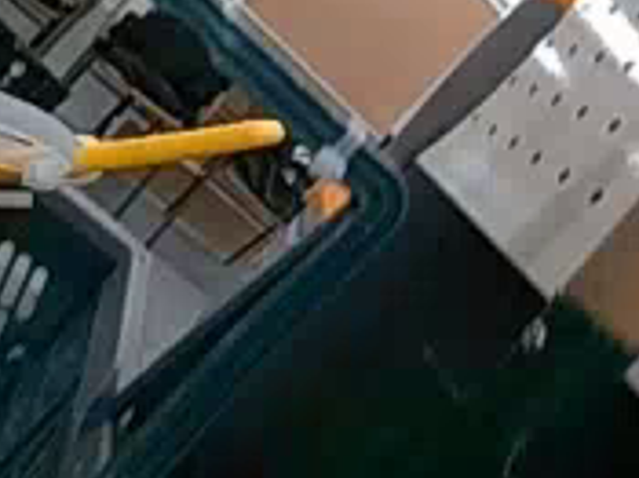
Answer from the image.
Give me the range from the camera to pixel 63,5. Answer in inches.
122

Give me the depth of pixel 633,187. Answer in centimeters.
30

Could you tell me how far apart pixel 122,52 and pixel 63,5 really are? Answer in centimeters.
29

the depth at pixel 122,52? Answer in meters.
3.15

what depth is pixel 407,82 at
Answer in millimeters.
3982

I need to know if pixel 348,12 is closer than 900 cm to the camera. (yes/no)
Yes

